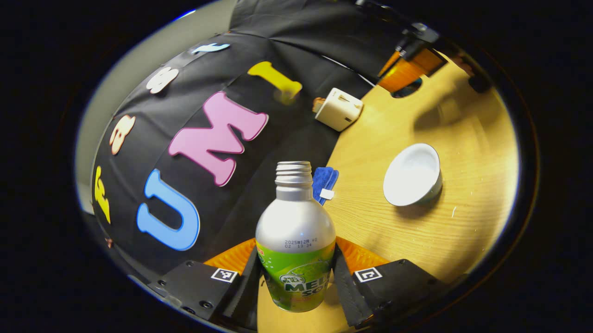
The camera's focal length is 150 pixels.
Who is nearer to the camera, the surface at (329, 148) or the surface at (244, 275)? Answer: The surface at (244, 275).
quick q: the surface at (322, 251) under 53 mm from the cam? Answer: Nope.
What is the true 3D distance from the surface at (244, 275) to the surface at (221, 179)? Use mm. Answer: About 468 mm.
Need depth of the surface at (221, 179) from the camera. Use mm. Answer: About 471 mm.
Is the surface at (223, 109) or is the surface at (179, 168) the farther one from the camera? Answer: The surface at (223, 109).
